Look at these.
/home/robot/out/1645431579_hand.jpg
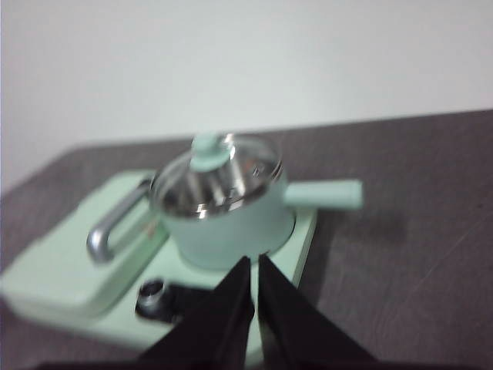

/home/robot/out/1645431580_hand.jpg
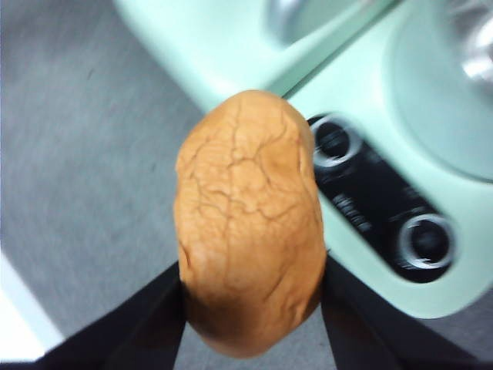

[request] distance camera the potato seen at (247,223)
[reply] 9.7 centimeters.
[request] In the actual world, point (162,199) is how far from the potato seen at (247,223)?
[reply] 21.8 centimeters.
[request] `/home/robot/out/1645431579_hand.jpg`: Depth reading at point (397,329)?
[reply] 34.2 centimeters.
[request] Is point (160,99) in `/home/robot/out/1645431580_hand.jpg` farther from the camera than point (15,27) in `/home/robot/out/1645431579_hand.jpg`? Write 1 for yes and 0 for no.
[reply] 0
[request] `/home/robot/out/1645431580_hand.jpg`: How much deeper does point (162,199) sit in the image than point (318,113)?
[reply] 5.4 centimeters.
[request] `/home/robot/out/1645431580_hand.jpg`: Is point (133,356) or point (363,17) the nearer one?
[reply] Point (133,356).
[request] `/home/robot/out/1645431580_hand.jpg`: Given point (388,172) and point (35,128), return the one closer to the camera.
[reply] Point (388,172).
